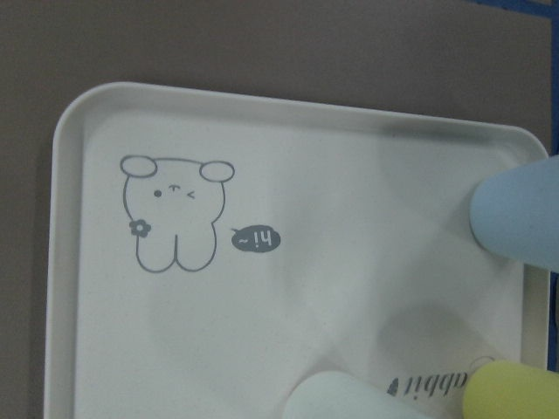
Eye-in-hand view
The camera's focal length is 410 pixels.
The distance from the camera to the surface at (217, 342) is 22.4cm.
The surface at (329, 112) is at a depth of 23.4cm.
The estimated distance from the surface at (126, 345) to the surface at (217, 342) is 4.7cm.
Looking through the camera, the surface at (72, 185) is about 20.1cm away.
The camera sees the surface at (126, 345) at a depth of 21.1cm.
